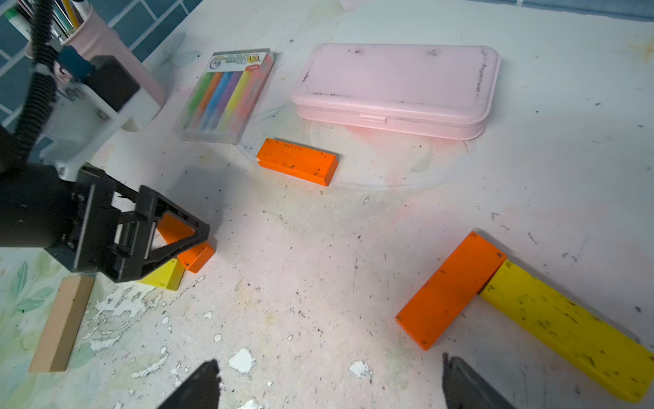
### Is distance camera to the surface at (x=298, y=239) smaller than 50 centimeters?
yes

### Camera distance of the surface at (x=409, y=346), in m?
0.193 meters

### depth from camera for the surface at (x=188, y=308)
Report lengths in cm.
25.2 centimeters

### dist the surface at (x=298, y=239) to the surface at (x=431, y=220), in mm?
124 millimeters

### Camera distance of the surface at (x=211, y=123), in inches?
13.5 inches

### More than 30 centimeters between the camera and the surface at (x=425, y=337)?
no

